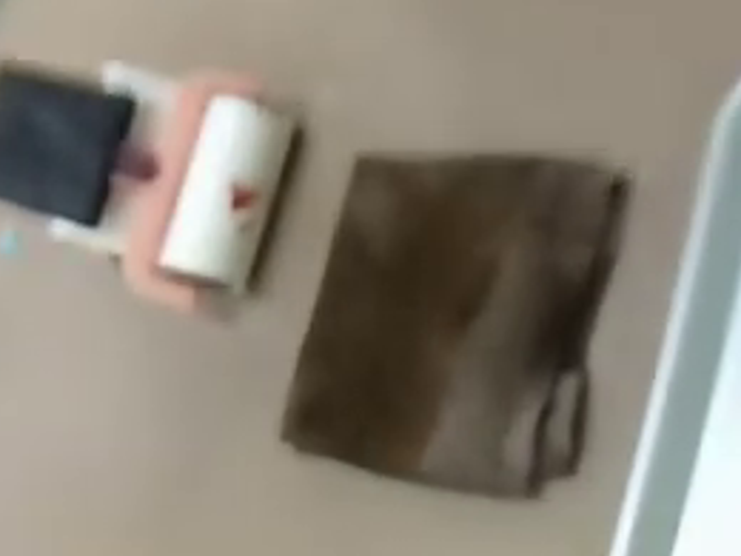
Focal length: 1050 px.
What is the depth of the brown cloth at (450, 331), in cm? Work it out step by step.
Actual size ≈ 16.1 cm
Opposite edges: (423, 483), (482, 158)
Apparent size = √((482 − 423)² + (483 − 158)²) = 330 px
Depth = focal length × actual size ÷ apparent size = 1050 × 16.1 ÷ 330 = 51.2 cm
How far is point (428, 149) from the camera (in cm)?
54.0
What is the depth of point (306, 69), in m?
0.60
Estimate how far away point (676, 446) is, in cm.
41.7
